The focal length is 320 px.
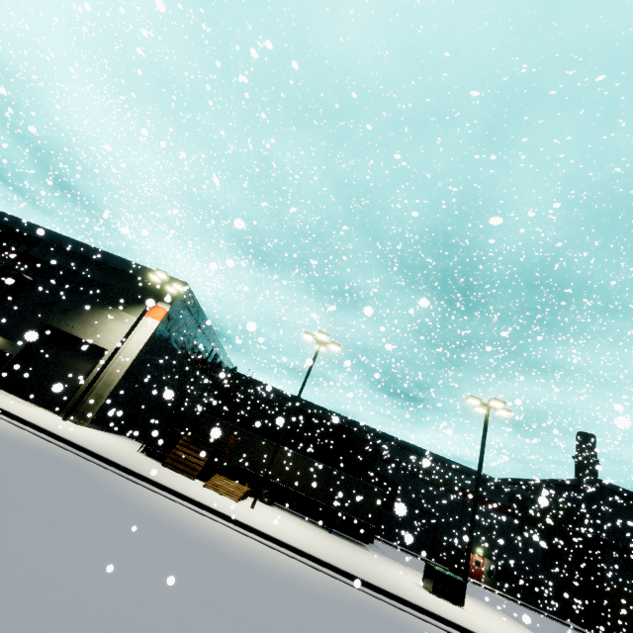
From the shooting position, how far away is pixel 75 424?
17.7 meters

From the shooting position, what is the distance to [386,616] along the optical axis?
9.16 m

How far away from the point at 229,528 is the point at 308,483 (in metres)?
13.9

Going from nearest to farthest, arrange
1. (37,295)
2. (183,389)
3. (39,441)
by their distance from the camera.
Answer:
(39,441), (37,295), (183,389)

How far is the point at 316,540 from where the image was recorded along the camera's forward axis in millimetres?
14828

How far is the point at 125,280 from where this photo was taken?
23.3 meters

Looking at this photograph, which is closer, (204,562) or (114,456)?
(204,562)

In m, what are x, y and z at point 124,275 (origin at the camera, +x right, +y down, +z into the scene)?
(-14.29, -3.05, 23.52)

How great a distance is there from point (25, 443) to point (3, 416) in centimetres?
358

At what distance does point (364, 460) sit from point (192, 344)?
65.4 ft

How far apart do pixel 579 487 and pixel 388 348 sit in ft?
178

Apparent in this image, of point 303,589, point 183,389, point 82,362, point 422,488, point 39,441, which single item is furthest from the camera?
point 422,488

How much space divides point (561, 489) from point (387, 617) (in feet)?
170

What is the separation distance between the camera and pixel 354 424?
133 ft

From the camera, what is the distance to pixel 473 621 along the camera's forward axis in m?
12.3

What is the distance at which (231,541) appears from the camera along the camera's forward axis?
9797 mm

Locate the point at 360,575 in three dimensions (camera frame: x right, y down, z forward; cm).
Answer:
(162, 952, 1165)

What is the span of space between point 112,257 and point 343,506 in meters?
25.4

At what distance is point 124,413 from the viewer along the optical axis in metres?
22.1

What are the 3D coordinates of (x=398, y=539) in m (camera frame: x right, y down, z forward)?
(9.24, 25.26, 35.84)

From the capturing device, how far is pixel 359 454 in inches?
1242

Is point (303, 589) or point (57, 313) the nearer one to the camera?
point (303, 589)
